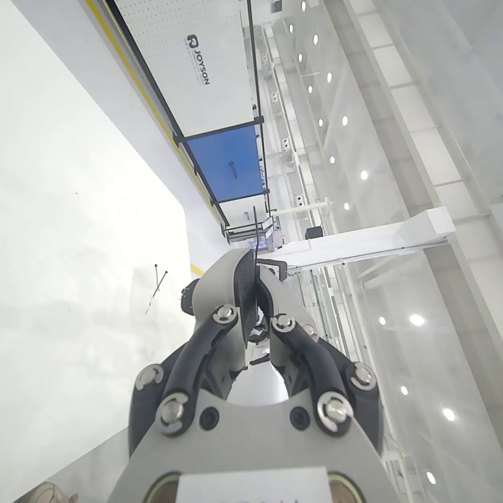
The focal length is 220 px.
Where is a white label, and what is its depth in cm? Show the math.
Pixel: (288, 484)
Opposite edges: (178, 484), (328, 484)
Span in pixels = 328 − 178 = 150 px
Actual span ≈ 3.5 cm
Depth = focal length × actual span ÷ span in pixels = 220 × 3.5 ÷ 150 = 5.1 cm
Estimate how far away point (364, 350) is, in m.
4.696
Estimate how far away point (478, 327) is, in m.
2.268
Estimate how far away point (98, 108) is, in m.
0.410
